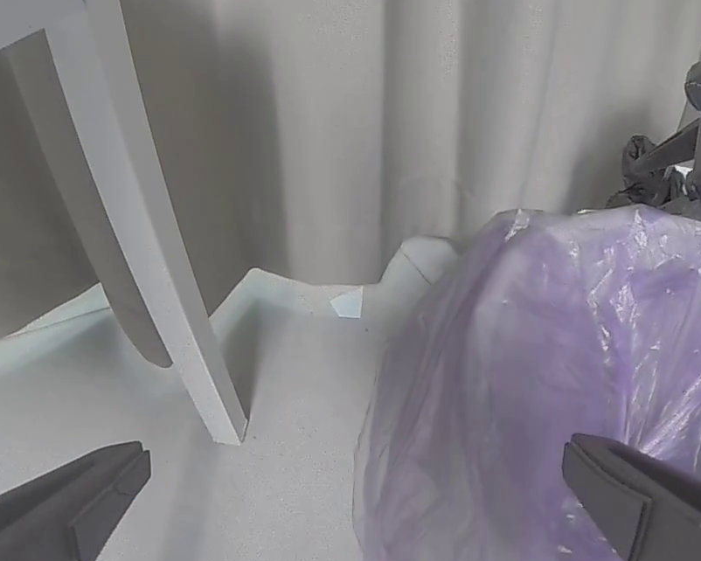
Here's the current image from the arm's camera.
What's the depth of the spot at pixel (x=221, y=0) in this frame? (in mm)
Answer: 305 mm.
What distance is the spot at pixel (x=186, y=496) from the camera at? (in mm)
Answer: 350 mm.
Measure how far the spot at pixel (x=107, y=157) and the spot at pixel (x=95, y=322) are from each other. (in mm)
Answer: 378 mm.
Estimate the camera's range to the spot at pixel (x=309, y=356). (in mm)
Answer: 460 mm.
